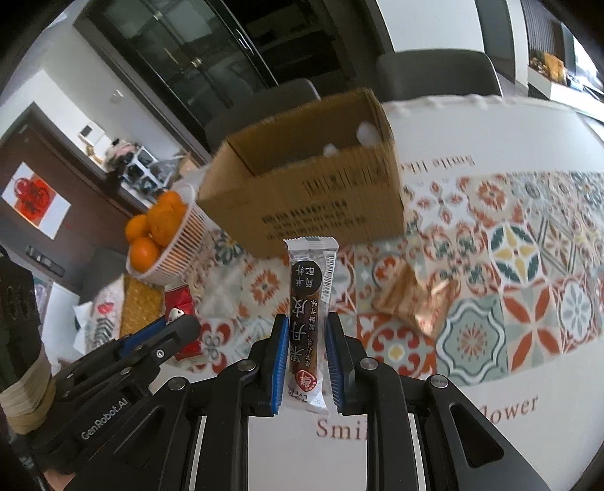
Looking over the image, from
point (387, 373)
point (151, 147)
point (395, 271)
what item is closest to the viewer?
point (387, 373)

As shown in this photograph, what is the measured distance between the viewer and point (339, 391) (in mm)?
72

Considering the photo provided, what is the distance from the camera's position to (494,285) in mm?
212

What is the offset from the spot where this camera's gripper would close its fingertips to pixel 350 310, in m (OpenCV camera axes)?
(0.055, 0.026, 0.150)

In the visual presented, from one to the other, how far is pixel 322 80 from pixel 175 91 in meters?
1.927

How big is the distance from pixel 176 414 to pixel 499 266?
1.084ft

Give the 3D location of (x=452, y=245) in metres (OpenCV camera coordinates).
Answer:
(0.191, -0.019, 0.258)

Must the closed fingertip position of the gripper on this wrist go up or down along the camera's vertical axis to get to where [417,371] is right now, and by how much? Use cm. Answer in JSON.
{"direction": "down", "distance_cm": 8.6}

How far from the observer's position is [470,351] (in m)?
0.196

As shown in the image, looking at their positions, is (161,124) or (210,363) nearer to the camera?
(210,363)

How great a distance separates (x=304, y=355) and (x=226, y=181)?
0.285 metres

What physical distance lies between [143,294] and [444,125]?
72.1 centimetres

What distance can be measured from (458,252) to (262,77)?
147.5 centimetres

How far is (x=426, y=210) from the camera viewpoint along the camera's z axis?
294mm

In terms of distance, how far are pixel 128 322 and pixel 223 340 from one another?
224 millimetres

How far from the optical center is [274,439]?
0.234 metres

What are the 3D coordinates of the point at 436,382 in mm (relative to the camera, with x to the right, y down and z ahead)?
(45, 42, 63)

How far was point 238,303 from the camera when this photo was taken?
35.6cm

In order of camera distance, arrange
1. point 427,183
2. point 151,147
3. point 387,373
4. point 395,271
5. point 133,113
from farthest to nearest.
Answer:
1. point 151,147
2. point 133,113
3. point 427,183
4. point 395,271
5. point 387,373

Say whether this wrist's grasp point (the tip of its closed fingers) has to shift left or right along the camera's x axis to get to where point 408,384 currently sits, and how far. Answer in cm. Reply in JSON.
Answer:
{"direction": "right", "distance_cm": 3.6}

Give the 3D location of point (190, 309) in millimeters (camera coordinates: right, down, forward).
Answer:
(-81, 34, 147)

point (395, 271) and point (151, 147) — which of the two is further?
point (151, 147)

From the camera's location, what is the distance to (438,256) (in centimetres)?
26.0

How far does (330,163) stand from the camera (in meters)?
0.193

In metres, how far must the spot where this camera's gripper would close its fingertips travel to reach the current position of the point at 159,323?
0.109

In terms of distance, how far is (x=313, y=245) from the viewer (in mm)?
120

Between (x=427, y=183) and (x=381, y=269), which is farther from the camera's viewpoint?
(x=427, y=183)
